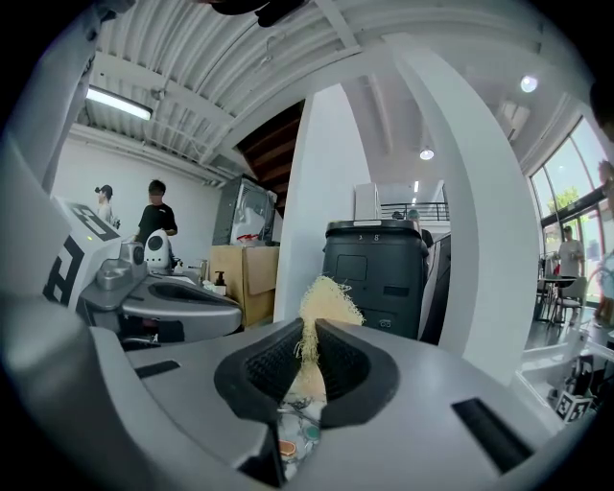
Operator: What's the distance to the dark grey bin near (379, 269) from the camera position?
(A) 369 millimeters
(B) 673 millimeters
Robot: B
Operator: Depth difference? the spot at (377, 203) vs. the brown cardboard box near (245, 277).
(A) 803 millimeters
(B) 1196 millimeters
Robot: B
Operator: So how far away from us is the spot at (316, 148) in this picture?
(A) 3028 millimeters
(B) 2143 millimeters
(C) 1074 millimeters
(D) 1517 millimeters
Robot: C
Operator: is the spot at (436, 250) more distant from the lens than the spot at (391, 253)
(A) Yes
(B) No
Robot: A
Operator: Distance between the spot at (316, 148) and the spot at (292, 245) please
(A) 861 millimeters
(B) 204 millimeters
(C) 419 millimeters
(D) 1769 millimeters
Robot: A
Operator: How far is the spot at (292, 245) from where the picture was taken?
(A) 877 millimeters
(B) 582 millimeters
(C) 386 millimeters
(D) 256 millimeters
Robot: A
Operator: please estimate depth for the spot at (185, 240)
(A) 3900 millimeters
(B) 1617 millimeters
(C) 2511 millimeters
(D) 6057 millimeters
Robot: C
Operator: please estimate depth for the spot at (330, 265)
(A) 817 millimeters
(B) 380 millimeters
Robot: A
